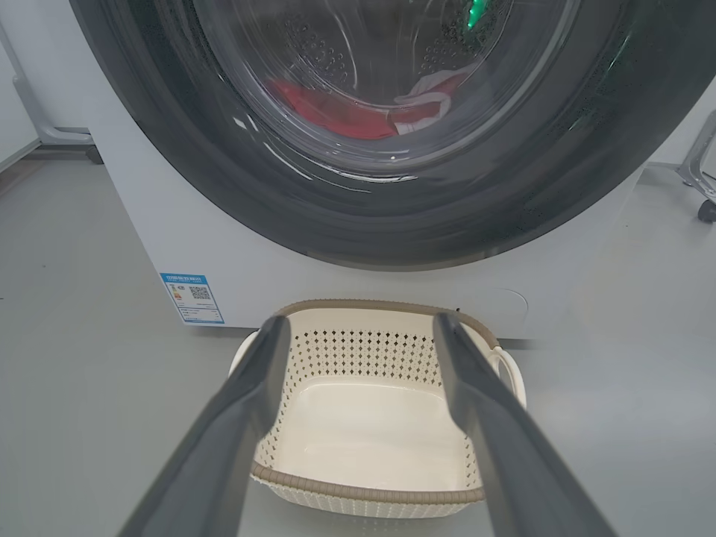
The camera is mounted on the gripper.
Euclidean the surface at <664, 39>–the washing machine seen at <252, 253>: 41.8 cm
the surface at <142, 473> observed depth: 40.5 cm
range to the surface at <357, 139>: 35.8 cm
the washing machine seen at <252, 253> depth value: 43.4 cm
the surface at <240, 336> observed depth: 54.7 cm
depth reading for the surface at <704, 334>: 58.2 cm
